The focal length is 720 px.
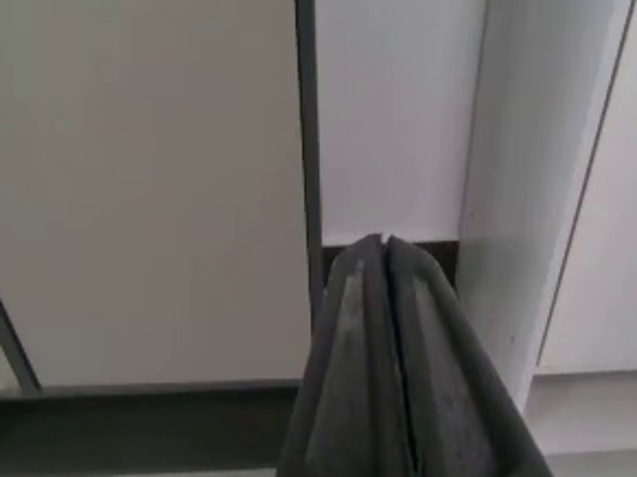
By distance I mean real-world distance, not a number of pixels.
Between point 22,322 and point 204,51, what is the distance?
29.4 centimetres

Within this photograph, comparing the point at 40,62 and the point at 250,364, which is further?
the point at 250,364

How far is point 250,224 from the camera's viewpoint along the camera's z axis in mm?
549

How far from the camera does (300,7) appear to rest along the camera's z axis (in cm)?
45.0

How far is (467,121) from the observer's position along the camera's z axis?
818 mm

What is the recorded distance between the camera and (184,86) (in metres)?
0.48

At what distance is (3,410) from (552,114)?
0.65m

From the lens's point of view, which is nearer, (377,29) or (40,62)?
(40,62)

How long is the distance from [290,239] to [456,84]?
337 millimetres

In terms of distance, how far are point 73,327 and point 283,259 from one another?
0.19 meters

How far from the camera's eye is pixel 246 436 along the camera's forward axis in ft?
2.50

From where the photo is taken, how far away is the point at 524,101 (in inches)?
24.65

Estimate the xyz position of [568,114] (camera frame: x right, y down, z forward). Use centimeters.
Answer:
(18.4, -9.0, 53.1)

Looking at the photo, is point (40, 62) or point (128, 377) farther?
point (128, 377)

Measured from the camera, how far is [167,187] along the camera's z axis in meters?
0.53

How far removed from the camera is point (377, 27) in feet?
2.47

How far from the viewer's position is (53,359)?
24.88 inches

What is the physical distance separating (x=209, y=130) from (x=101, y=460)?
1.413ft

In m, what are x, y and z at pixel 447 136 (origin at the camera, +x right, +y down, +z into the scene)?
(0.149, -0.115, 0.831)

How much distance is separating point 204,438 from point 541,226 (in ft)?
1.38

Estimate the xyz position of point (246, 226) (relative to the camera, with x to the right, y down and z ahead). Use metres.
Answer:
(-0.054, -0.008, 0.550)
